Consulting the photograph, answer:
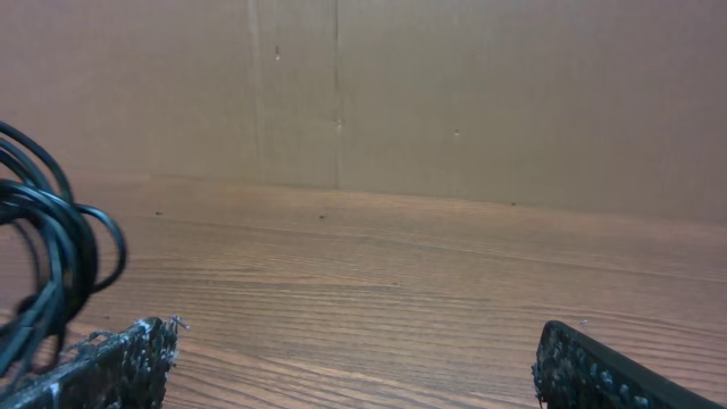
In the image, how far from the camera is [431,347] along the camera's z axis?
0.330 metres

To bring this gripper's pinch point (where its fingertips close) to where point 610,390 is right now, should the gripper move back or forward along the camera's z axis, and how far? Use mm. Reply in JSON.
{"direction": "back", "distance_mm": 26}

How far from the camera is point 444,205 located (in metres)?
0.598

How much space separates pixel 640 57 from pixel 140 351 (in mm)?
635

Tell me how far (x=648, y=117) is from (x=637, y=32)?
11.7 cm

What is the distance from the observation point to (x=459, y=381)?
298 mm

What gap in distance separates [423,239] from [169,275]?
31.7cm

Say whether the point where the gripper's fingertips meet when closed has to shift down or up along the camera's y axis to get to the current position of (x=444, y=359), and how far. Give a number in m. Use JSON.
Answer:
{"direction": "down", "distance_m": 0.100}

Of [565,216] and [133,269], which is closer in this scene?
[133,269]

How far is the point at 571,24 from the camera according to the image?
494mm

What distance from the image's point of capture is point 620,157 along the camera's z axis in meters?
0.544

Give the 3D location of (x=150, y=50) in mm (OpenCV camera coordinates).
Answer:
(-362, -262, 632)

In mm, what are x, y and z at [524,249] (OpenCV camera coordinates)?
(212, 61, 476)

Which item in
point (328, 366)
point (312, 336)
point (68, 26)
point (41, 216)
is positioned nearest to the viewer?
point (41, 216)

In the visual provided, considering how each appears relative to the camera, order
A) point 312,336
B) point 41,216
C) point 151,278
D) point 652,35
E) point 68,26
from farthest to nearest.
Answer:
point 68,26 > point 652,35 > point 151,278 > point 312,336 > point 41,216

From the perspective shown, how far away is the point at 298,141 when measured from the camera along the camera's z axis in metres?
0.639

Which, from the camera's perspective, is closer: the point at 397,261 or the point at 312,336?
the point at 312,336

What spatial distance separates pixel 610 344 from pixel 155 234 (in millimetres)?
550

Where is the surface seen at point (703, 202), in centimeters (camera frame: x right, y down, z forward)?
(51.0, 0.0, 54.4)

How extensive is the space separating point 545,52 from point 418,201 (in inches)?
11.07

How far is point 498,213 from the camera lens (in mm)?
572

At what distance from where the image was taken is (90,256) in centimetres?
18.6

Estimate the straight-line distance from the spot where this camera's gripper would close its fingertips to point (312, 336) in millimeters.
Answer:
266

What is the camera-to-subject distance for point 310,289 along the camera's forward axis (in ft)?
1.327

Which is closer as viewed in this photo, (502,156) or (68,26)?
(502,156)

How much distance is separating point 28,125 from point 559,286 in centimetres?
99.2

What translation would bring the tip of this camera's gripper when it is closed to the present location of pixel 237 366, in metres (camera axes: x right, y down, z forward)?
(-0.104, 0.104, 0.216)
